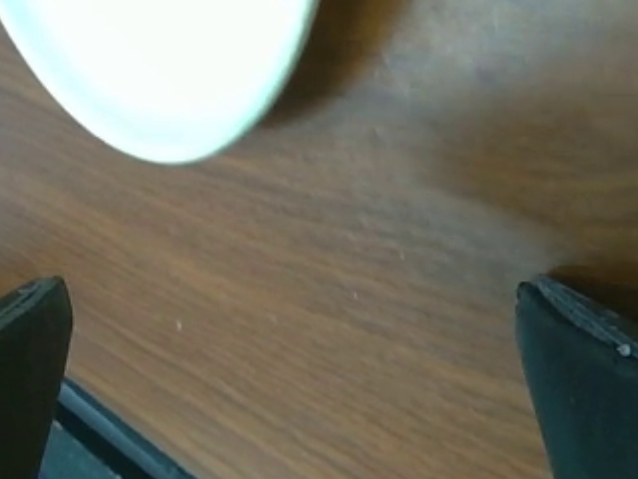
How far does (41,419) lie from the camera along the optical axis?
0.132 meters

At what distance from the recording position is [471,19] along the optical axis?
0.453 feet

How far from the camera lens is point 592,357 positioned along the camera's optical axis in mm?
113

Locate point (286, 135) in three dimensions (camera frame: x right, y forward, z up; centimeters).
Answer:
(-0.8, 18.5, 2.4)

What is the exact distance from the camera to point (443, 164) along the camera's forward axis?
6.10 inches

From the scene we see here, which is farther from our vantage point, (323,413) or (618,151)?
(323,413)

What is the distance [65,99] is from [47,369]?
103 mm

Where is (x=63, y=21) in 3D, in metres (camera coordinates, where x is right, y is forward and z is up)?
(-0.071, 0.215, 0.061)

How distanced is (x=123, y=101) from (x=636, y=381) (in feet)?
0.482

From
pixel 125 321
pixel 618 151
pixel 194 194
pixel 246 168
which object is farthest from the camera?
pixel 125 321

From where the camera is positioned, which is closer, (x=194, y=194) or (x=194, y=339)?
(x=194, y=194)

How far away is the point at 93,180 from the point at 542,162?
0.171 m

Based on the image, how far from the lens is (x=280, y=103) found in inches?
7.18

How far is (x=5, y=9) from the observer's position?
0.223 meters

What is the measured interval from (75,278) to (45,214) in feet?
0.091

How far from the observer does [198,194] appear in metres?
0.222

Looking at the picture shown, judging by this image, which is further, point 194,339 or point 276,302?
point 194,339

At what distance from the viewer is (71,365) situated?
350 mm

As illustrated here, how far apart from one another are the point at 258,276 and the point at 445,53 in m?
0.094

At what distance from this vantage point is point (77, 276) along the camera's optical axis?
0.307 metres

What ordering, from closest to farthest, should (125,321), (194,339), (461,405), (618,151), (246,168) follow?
(618,151)
(461,405)
(246,168)
(194,339)
(125,321)

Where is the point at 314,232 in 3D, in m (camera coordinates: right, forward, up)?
(-0.001, 0.192, 0.002)

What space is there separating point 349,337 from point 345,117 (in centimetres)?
5.8
